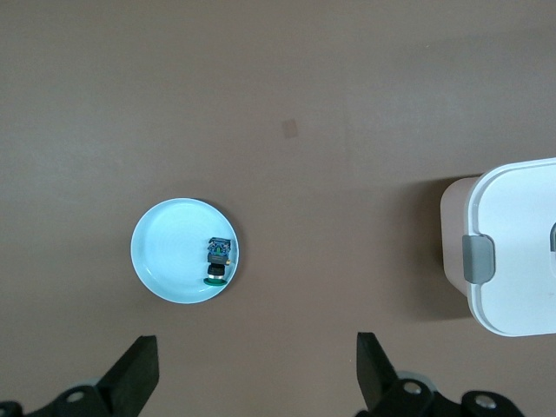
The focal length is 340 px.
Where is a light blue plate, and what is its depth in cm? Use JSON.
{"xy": [170, 238], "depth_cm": 58.9}
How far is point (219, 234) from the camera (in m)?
0.59
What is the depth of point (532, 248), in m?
0.44
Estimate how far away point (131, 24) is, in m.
0.55
